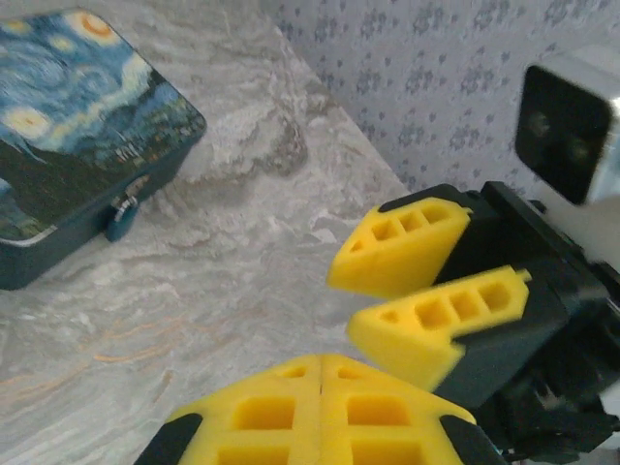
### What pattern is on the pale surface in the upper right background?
A floral pattern

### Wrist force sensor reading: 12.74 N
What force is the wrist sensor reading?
12.74 N

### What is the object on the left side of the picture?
It is a dark blue box with a painted picture on its lid.

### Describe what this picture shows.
A box with a swirling night-sky painting on its lid sits on a grey marbled surface, with yellow and black gripper fingers at the bottom and another yellow-fingered gripper on the right.

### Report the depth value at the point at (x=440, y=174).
approx. 646 mm

